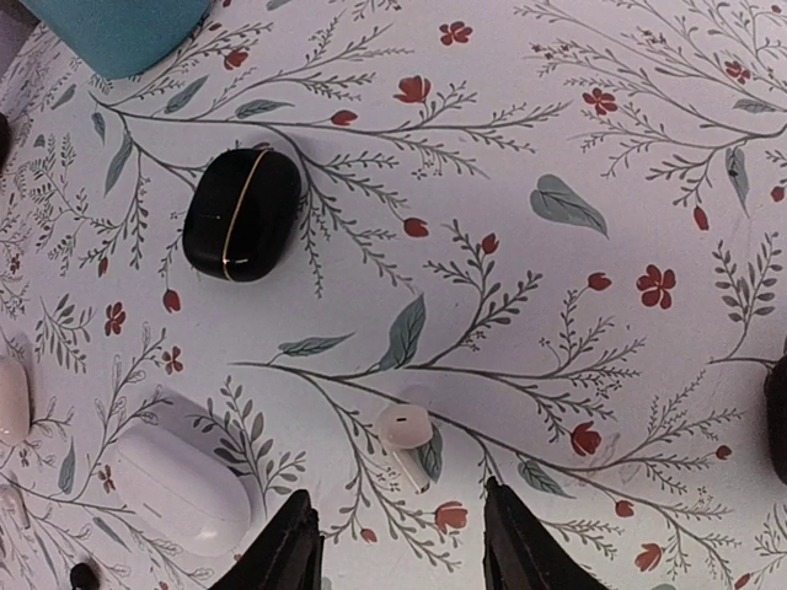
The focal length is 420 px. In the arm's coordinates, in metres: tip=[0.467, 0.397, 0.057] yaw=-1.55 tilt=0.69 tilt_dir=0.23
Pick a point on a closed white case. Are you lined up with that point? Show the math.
Closed white case: at (185, 486)
Spot straight below the gripper: (422, 474)
Gap right in the image ≈ -0.081 m
Gap up in the image ≈ -0.006 m
Image right, in the arm's axes = (cos(yaw), sin(yaw)) = (cos(-1.55), sin(-1.55)) = (0.021, -1.000)
Image up, in the arm's axes = (-sin(yaw), cos(yaw)) = (1.000, 0.021)
Move = gap right × image right + gap up × image up = -0.081 × (0.021, -1.000) + (-0.006) × (1.000, 0.021) = (-0.008, 0.081) m
New position = tip + move = (0.467, 0.397) + (-0.008, 0.081) = (0.459, 0.478) m
Distance to move = √((-0.008)² + 0.081²) = 0.081 m
Lined up (within 0.02 m)? 0.081 ≥ 0.02, so no
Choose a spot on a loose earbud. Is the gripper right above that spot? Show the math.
Loose earbud: at (407, 436)
Spot straight below the gripper: (422, 474)
Gap right in the image ≈ -0.004 m
Gap up in the image ≈ 0.013 m
Image right, in the arm's axes = (cos(yaw), sin(yaw)) = (cos(-1.55), sin(-1.55)) = (0.021, -1.000)
Image up, in the arm's axes = (-sin(yaw), cos(yaw)) = (1.000, 0.021)
Move = gap right × image right + gap up × image up = -0.004 × (0.021, -1.000) + 0.013 × (1.000, 0.021) = (0.013, 0.004) m
New position = tip + move = (0.467, 0.397) + (0.013, 0.004) = (0.480, 0.401) m
Distance to move = √(0.013² + 0.004²) = 0.014 m
Lined up (within 0.02 m)? 0.014 < 0.02, so yes
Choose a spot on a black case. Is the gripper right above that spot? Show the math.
Black case: at (242, 215)
Spot straight below the gripper: (422, 474)
Gap right in the image ≈ -0.057 m
Gap up in the image ≈ 0.090 m
Image right, in the arm's axes = (cos(yaw), sin(yaw)) = (cos(-1.55), sin(-1.55)) = (0.021, -1.000)
Image up, in the arm's axes = (-sin(yaw), cos(yaw)) = (1.000, 0.021)
Move = gap right × image right + gap up × image up = -0.057 × (0.021, -1.000) + 0.090 × (1.000, 0.021) = (0.089, 0.059) m
New position = tip + move = (0.467, 0.397) + (0.089, 0.059) = (0.556, 0.456) m
Distance to move = √(0.089² + 0.059²) = 0.107 m
Lined up (within 0.02 m)? 0.107 ≥ 0.02, so no
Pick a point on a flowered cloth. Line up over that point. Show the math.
Flowered cloth: at (590, 148)
Spot straight below the gripper: (422, 474)
Gap right in the image ≈ 0.072 m
Gap up in the image ≈ 0.118 m
Image right, in the arm's axes = (cos(yaw), sin(yaw)) = (cos(-1.55), sin(-1.55)) = (0.021, -1.000)
Image up, in the arm's axes = (-sin(yaw), cos(yaw)) = (1.000, 0.021)
Move = gap right × image right + gap up × image up = 0.072 × (0.021, -1.000) + 0.118 × (1.000, 0.021) = (0.120, -0.070) m
New position = tip + move = (0.467, 0.397) + (0.120, -0.070) = (0.587, 0.327) m
Distance to move = √(0.120² + (-0.070)²) = 0.139 m
Already lined up (within 0.02 m)? 0.139 ≥ 0.02, so no
